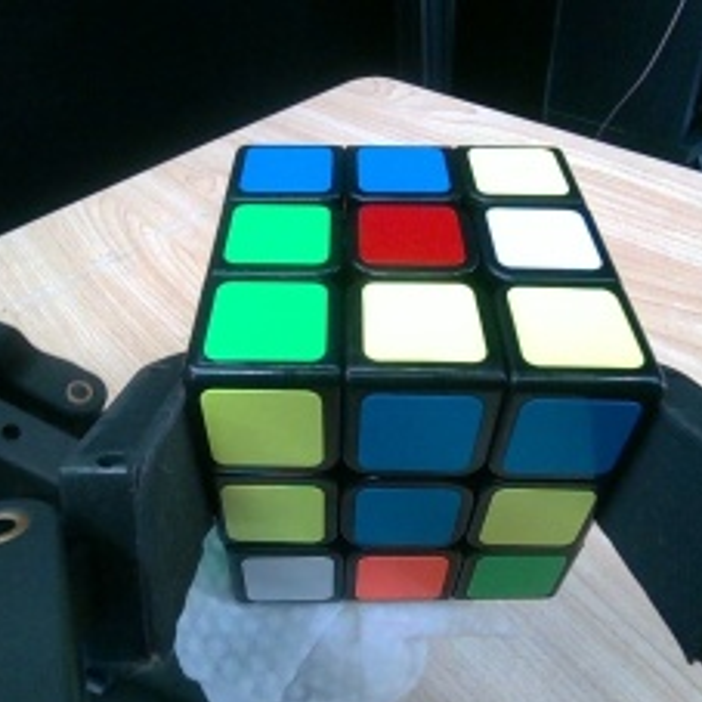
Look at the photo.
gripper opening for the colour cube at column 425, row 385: 5.2 centimeters.
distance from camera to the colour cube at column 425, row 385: 7.1 centimeters.
